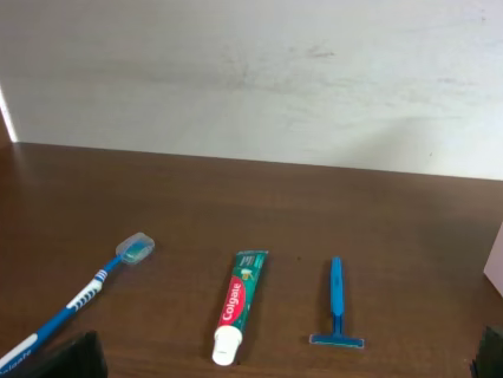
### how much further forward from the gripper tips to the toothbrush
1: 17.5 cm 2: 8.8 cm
1

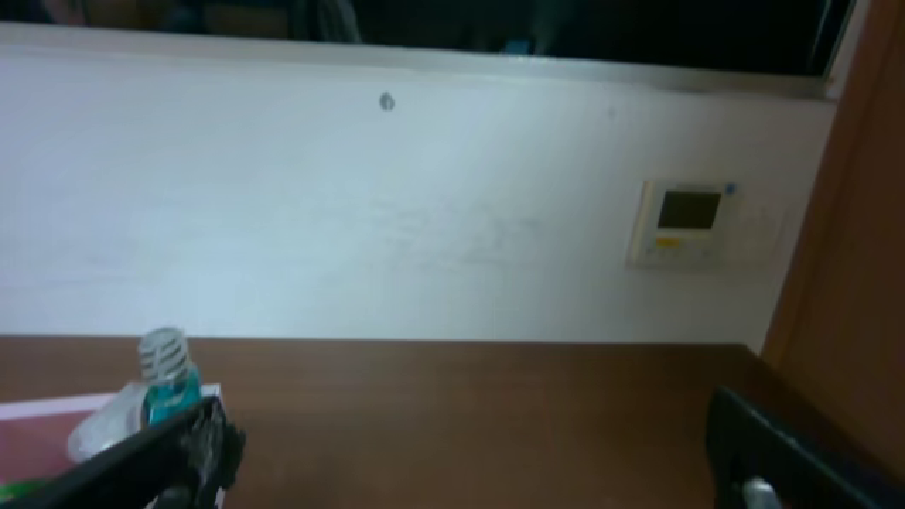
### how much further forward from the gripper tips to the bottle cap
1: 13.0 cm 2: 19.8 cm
2

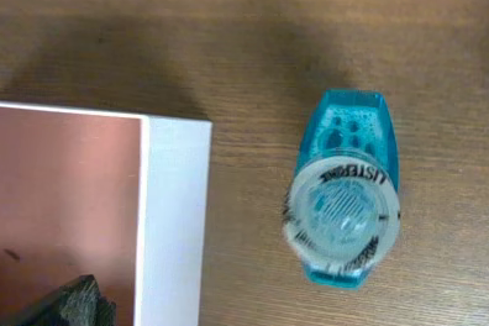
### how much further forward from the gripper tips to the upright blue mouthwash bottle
1.7 cm

